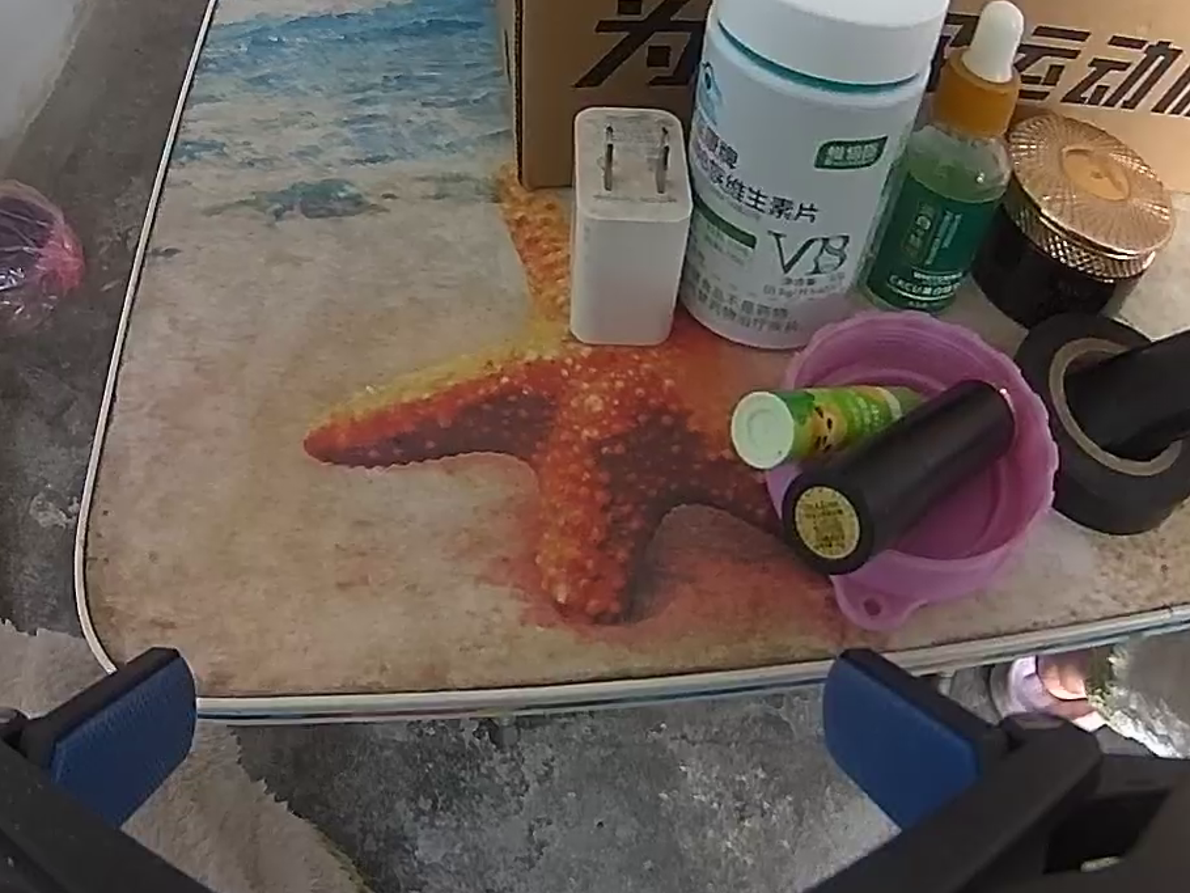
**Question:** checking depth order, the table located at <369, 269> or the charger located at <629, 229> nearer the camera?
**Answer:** The charger

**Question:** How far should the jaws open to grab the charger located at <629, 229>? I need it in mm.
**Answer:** 27 millimetres

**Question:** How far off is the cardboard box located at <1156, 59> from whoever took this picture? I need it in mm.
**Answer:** 241 millimetres

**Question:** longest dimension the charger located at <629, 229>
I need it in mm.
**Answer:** 61 millimetres

